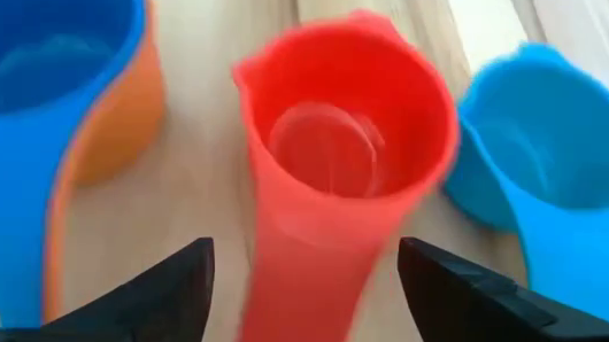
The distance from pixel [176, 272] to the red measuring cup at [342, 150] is 0.104 m.
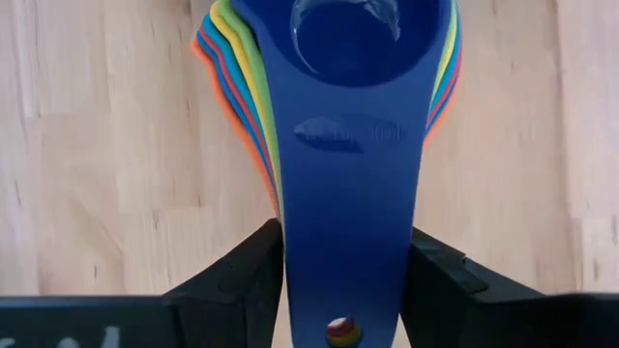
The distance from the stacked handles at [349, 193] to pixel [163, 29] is 0.144 m.
